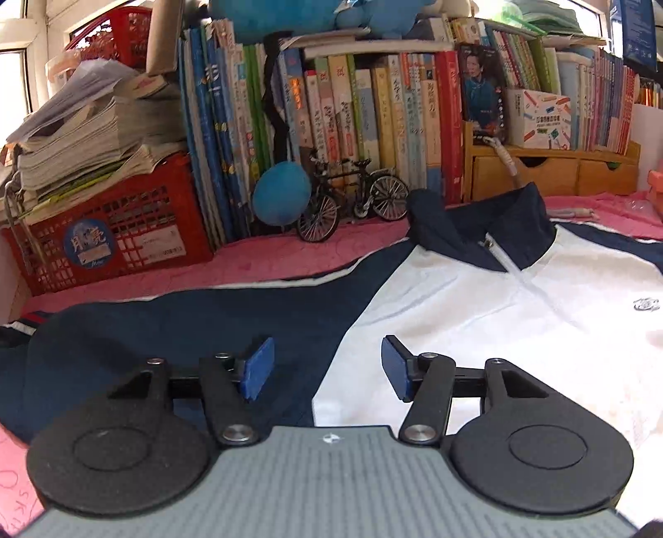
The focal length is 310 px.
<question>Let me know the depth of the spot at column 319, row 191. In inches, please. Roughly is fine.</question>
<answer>About 15 in.</answer>
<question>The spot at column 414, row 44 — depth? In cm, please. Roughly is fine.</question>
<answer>31 cm from the camera.</answer>
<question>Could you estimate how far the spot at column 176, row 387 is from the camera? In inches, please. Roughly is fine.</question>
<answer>The camera is 3 in from the spot at column 176, row 387.</answer>
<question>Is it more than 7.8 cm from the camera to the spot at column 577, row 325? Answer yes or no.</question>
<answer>Yes</answer>
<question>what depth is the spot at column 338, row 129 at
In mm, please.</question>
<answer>Somewhere near 370 mm.</answer>
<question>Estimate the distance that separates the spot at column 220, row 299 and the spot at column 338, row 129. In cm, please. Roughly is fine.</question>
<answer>It comes to 26 cm.</answer>
